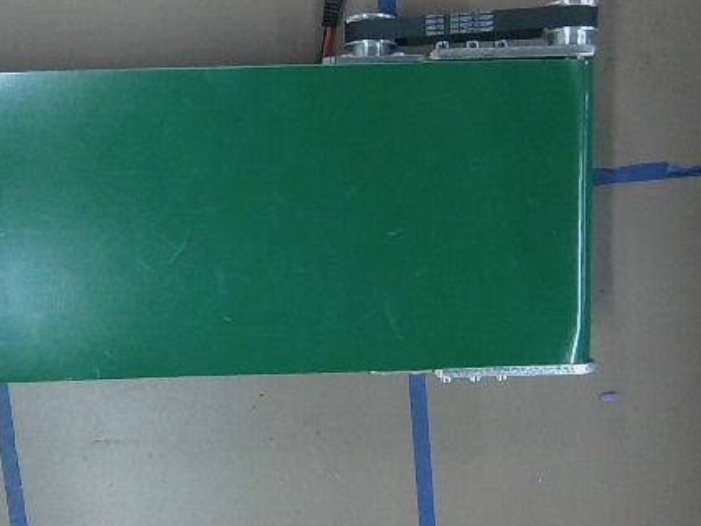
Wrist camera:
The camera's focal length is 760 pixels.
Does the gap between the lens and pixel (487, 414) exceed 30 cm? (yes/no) yes
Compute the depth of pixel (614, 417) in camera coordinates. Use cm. About 45.6 cm from the camera.
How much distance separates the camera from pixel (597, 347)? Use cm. Depth: 45.0 cm.
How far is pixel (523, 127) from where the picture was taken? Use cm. It's 36.8 cm away.
